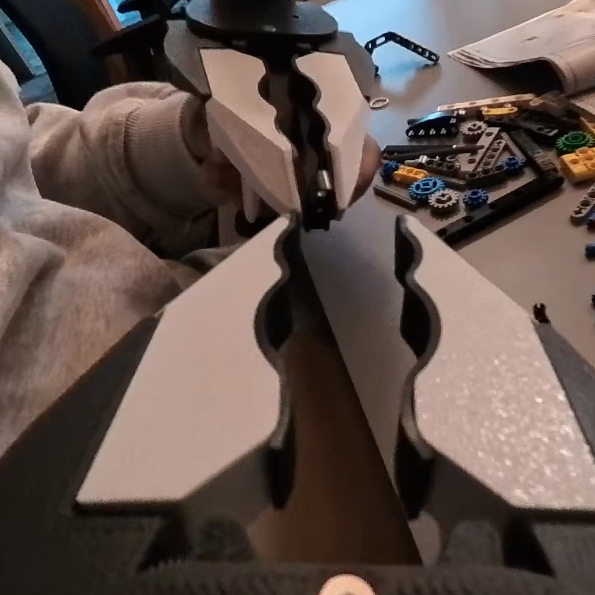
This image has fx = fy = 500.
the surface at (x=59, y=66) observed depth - 1.043 m
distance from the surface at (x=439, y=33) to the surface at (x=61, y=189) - 0.389 m
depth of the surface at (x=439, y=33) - 0.486 m
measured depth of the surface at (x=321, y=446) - 0.211 m
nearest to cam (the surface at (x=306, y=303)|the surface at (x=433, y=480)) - the surface at (x=433, y=480)
